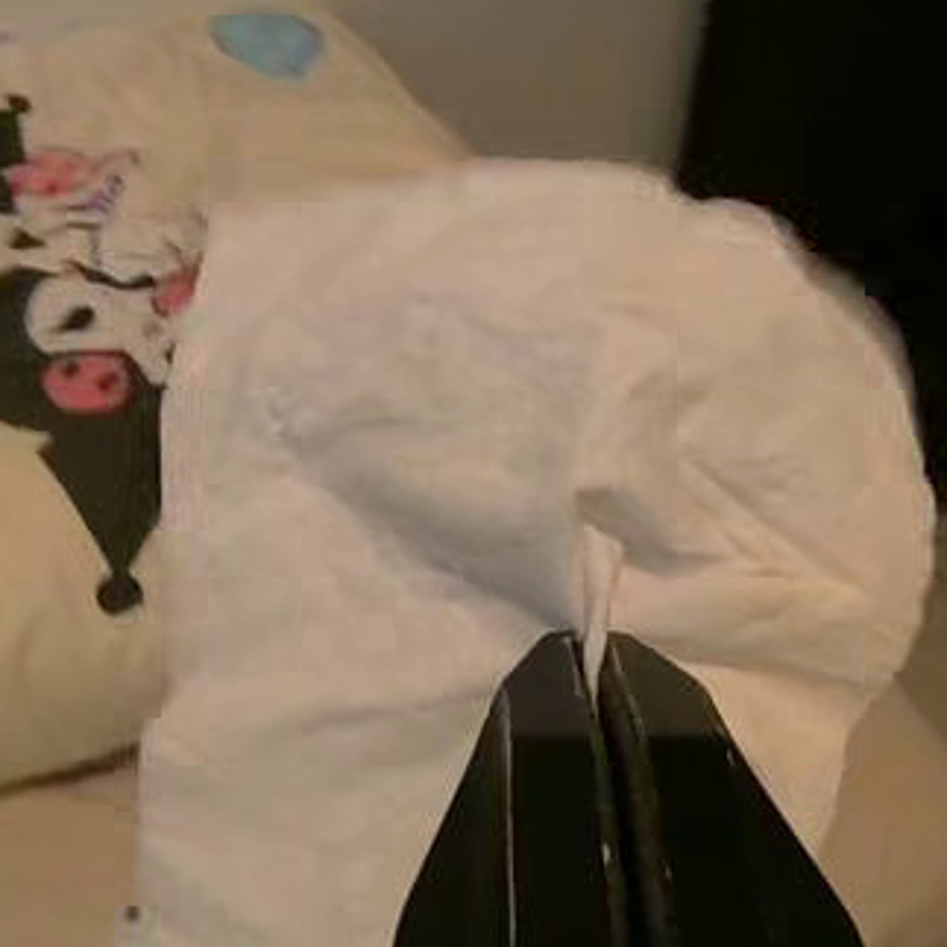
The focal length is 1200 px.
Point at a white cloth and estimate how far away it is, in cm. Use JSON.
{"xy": [494, 406], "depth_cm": 12.9}
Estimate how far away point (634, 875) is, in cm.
7.7
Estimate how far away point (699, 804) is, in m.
0.081
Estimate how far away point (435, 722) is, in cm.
12.4
